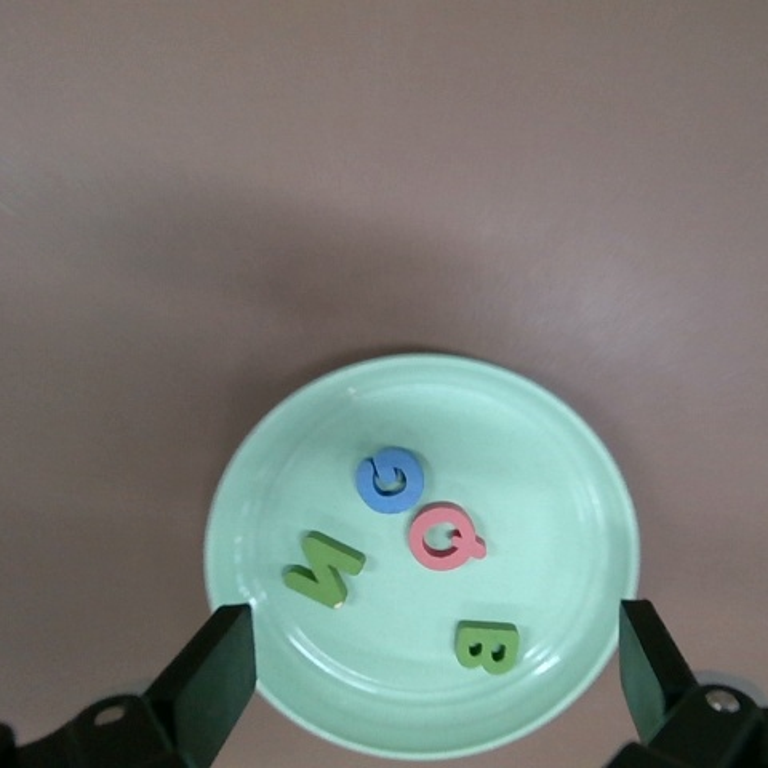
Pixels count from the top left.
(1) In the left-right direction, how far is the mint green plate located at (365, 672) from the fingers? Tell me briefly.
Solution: 4.4 centimeters to the left, more or less.
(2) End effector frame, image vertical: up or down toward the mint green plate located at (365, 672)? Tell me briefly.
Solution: Down, as the camera sees it.
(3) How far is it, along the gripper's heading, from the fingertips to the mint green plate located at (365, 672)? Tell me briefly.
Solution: Still 13.4 centimeters.
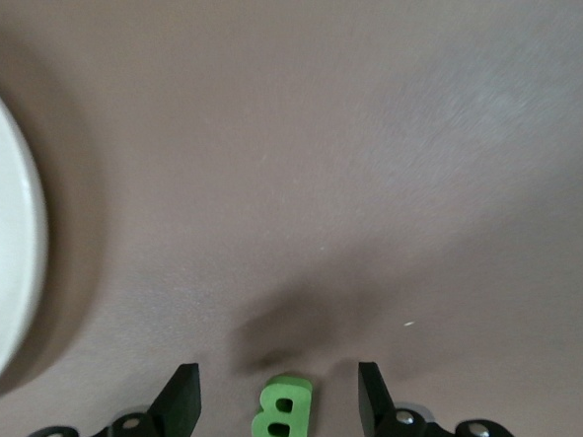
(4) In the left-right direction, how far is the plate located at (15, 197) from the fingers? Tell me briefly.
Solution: 11.8 centimeters to the left, more or less.
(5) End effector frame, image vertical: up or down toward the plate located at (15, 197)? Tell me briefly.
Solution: Up, as the camera sees it.
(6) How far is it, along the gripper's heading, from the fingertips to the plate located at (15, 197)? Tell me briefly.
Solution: Still 1.6 centimeters.
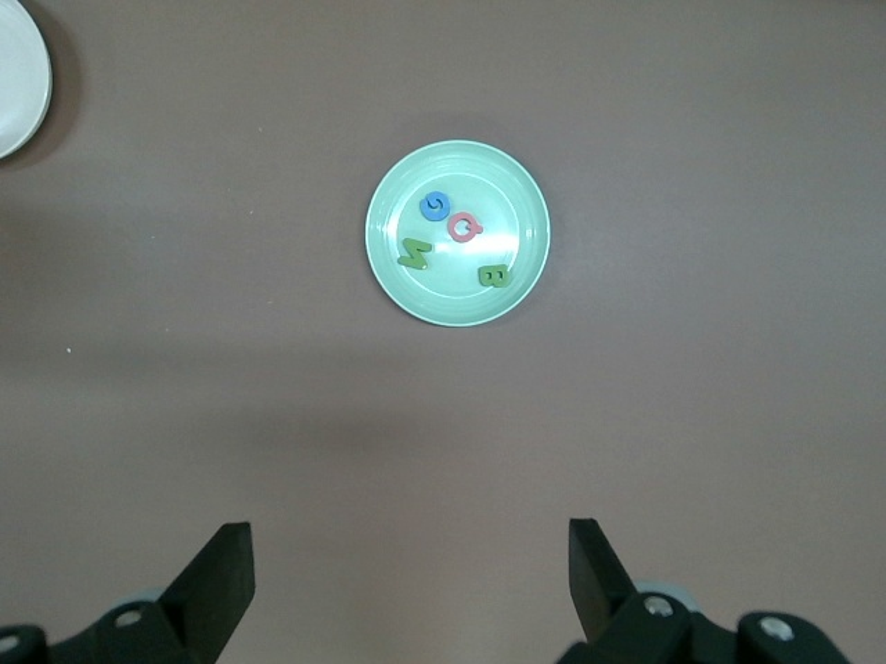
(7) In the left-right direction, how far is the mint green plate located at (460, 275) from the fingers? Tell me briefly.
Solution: 3.0 centimeters to the right, more or less.
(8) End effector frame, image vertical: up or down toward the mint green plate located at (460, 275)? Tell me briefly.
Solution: Up, as the camera sees it.
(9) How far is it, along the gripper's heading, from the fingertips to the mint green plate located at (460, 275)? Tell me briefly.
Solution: Still 44.2 centimeters.
